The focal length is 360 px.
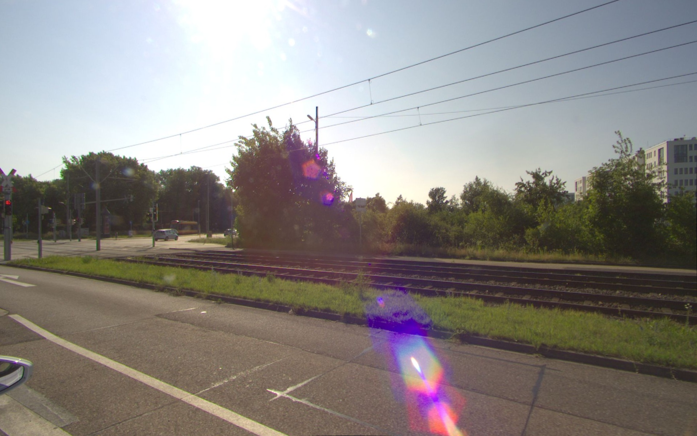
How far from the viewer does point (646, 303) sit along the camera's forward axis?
7726 mm

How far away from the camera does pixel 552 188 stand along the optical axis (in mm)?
35662

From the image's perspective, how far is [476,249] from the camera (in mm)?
20900

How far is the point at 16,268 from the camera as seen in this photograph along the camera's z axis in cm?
1451

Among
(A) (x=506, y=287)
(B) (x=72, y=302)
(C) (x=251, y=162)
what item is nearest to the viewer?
(B) (x=72, y=302)

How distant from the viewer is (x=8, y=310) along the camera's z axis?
6.43m

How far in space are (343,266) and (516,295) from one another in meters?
7.56

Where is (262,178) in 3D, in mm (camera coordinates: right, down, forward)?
(-7420, -3805, 30573)

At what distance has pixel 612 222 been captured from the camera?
56.5 feet

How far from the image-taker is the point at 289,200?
30905mm

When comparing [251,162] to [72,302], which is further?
[251,162]

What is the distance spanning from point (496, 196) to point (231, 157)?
22241 mm

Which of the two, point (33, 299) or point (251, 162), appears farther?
point (251, 162)

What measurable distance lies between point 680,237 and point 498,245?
26.0ft

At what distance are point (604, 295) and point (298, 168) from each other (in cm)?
2212

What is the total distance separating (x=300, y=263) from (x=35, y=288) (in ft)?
31.2

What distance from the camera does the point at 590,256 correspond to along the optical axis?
57.2 feet

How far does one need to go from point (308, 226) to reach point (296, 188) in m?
4.91

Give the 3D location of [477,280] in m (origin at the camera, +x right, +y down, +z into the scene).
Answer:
(4.23, 1.76, 11.74)

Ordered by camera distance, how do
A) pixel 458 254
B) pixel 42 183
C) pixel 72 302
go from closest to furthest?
1. pixel 72 302
2. pixel 458 254
3. pixel 42 183

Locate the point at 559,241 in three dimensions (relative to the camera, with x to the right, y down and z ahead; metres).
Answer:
(11.92, 0.92, 20.16)

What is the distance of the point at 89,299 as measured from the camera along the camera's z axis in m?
7.70

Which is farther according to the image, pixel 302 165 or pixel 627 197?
pixel 302 165
